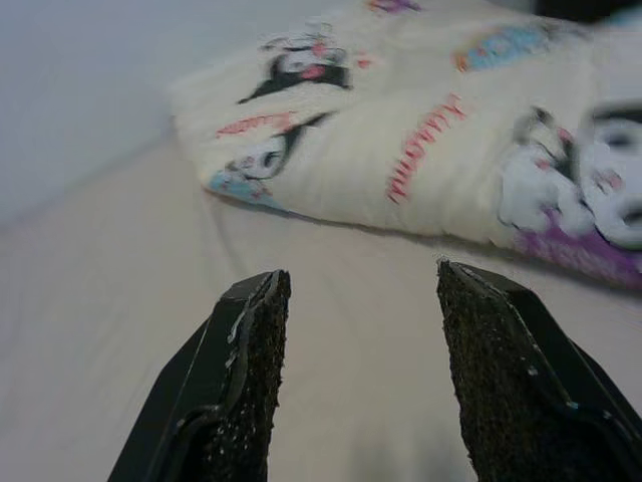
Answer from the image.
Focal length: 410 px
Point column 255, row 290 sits 88 millimeters from the camera.
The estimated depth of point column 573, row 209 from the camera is 339 millimeters.
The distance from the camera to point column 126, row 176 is 823 millimeters.
